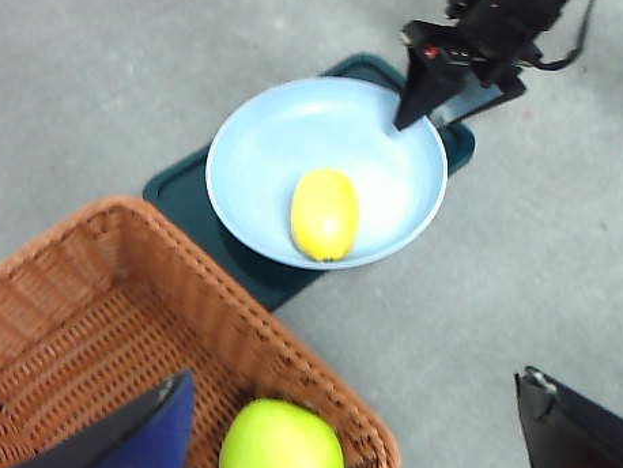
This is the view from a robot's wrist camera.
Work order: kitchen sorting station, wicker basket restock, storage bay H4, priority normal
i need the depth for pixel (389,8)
approx. 67.5 cm
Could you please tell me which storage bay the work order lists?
Bay H4.
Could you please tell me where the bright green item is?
In the wicker basket.
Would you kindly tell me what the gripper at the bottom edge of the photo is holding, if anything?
It does not appear to be holding anything.
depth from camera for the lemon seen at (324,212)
approx. 47.1 cm
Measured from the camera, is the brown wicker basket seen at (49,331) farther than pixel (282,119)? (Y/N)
N
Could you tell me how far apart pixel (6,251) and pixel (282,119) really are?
approx. 25.7 cm
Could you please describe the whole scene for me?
A light blue plate with a yellow, lemon-like item sits over a dark green tray on a grey surface. A brown wicker basket with a bright green, rounded item fills the lower left. Dark gripper parts show at the lower edge, and another dark mechanical gripper reaches in at the upper right.
